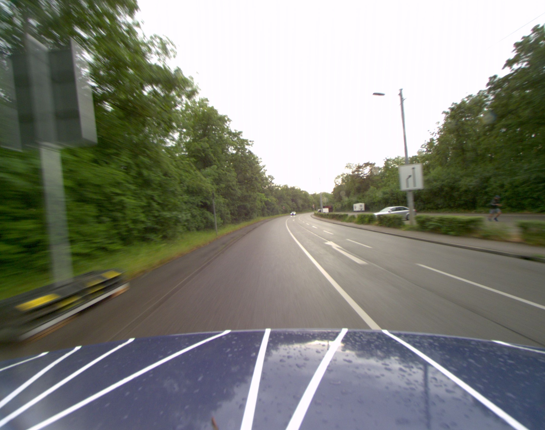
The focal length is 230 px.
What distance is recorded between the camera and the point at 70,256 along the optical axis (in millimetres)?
5889

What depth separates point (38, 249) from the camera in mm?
5735

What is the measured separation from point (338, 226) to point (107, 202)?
1961cm

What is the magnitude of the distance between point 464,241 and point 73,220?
14389 millimetres

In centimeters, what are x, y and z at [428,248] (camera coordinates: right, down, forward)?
(641, 138, 948)

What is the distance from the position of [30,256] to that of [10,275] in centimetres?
56

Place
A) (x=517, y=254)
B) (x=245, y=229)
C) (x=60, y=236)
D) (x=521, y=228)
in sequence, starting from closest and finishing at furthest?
1. (x=60, y=236)
2. (x=517, y=254)
3. (x=521, y=228)
4. (x=245, y=229)

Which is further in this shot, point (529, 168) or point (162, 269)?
point (529, 168)

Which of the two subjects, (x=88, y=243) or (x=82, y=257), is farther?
(x=82, y=257)

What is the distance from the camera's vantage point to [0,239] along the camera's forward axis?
487 centimetres

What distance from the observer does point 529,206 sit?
23.9 metres

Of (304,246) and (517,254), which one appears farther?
(304,246)

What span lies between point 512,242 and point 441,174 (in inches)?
1329

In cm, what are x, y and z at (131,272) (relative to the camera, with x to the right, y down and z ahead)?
(-351, 144, 557)

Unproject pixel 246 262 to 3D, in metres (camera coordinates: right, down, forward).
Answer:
(-0.94, 1.65, 7.93)

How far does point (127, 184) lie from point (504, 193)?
35242 millimetres

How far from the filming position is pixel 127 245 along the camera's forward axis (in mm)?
9807

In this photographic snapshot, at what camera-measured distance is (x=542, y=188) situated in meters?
21.7

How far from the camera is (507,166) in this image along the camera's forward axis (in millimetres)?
26126

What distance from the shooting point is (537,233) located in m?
7.69

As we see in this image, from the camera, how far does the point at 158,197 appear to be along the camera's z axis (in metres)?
11.3

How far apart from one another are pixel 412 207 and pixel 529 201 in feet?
70.1

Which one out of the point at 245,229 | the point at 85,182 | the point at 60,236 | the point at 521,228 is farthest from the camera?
the point at 245,229
